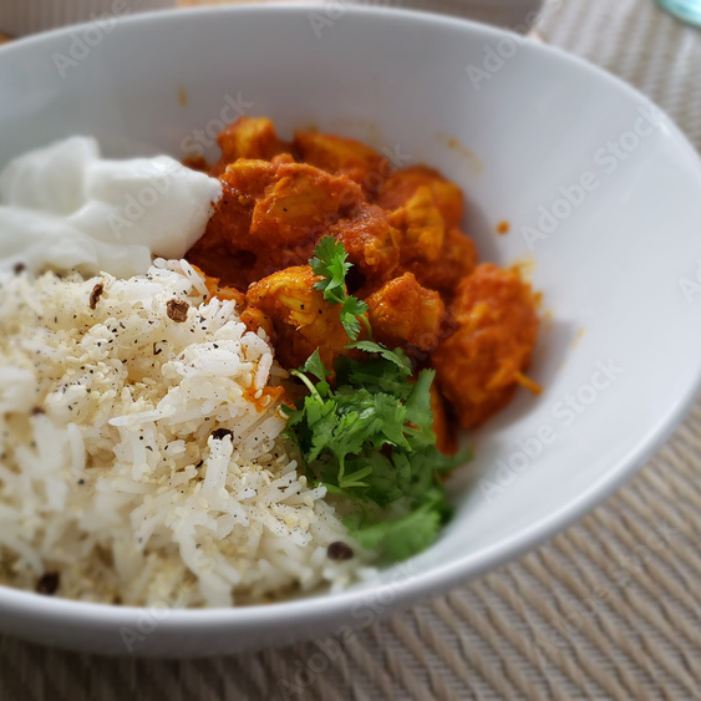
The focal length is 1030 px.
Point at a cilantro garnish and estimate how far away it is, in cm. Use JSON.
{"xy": [370, 428], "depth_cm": 19.5}
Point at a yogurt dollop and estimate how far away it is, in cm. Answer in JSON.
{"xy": [72, 219], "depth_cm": 22.5}
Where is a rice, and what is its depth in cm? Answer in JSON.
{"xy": [90, 443], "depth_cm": 19.5}
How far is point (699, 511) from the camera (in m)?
0.229
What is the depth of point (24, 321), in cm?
21.1
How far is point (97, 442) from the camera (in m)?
0.195
